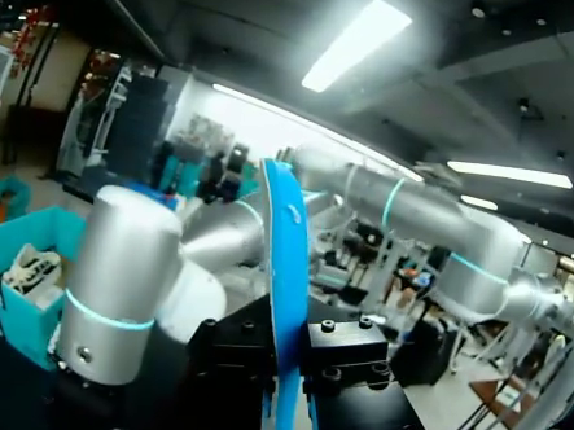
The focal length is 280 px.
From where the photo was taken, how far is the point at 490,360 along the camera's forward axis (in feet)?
7.467

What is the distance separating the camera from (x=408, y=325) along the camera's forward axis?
2.227m

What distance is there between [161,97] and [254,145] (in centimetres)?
282.3

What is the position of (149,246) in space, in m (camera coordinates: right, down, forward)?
(-0.114, 0.028, 0.208)

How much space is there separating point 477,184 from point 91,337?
5.981 meters

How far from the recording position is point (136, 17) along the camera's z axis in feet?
8.815

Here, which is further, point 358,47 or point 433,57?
point 433,57

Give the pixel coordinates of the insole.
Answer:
(285, 307)

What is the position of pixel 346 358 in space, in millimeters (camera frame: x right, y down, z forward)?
(18, 45, 76)

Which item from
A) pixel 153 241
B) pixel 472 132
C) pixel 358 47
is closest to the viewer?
pixel 153 241

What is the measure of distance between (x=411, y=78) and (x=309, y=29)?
1297 mm

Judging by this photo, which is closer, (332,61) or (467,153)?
(332,61)

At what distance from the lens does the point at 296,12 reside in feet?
7.845

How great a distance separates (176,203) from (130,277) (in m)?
1.590

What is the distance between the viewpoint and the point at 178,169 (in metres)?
1.994

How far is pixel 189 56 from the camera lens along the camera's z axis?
4.010m

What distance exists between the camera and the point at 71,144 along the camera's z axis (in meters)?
2.982

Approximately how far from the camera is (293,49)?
3.224 meters
